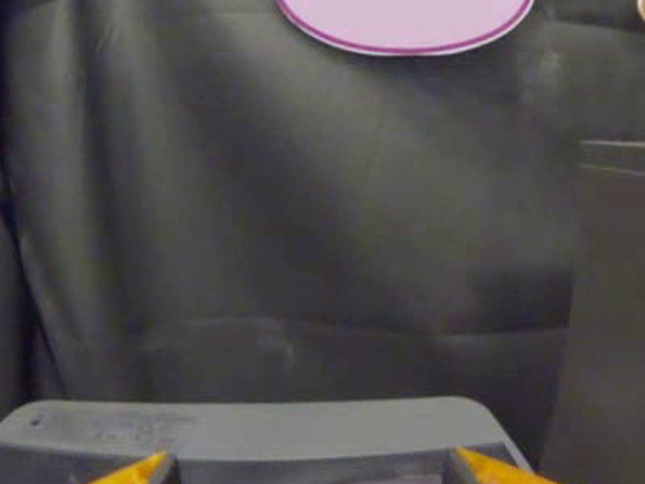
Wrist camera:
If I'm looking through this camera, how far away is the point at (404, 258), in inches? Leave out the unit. 13.9
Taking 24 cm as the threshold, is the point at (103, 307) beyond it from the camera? yep
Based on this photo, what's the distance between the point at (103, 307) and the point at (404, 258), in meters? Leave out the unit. 0.210
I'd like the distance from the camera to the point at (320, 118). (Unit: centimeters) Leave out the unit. 34.0
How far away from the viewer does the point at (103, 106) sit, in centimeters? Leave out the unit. 33.2
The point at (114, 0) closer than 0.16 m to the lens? nope
